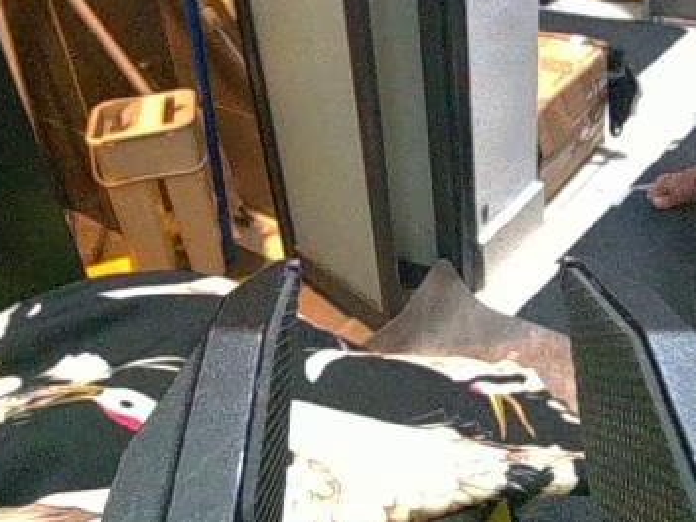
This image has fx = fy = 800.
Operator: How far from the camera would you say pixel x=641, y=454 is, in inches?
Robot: 3.3 inches
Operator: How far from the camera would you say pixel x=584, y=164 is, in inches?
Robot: 56.9 inches
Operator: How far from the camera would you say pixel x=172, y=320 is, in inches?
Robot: 12.4 inches
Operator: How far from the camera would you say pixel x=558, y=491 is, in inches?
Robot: 10.3 inches
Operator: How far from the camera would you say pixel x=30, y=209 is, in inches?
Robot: 17.1 inches
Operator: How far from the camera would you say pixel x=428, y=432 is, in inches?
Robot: 10.1 inches
